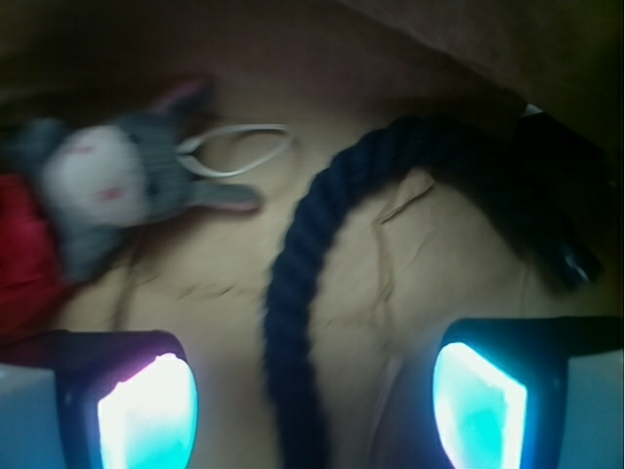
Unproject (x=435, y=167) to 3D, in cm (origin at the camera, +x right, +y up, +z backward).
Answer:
(5.2, 2.7, -11.9)

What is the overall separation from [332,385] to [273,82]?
0.387 ft

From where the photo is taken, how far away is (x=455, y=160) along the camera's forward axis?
0.113 metres

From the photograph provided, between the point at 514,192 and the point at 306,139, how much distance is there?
0.256 feet

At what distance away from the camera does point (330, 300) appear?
0.400ft

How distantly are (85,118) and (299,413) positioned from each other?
0.492 ft

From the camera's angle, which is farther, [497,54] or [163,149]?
[163,149]

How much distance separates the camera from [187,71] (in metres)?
0.124

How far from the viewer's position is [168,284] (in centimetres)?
12.8

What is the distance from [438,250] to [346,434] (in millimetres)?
76

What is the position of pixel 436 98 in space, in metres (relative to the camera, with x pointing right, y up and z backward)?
(0.052, 0.052, -0.117)

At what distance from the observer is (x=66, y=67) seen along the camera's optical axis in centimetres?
12.0

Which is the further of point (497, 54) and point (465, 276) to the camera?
point (465, 276)

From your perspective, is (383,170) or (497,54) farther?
(383,170)

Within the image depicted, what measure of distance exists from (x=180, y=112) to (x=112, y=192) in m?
0.041

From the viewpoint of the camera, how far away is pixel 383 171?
0.388 ft

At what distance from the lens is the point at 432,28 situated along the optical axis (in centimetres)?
7.6

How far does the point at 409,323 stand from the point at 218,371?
75 millimetres

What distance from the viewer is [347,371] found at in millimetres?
119

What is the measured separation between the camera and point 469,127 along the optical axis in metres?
0.112

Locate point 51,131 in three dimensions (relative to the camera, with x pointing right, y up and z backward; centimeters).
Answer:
(-7.7, 3.4, -9.5)
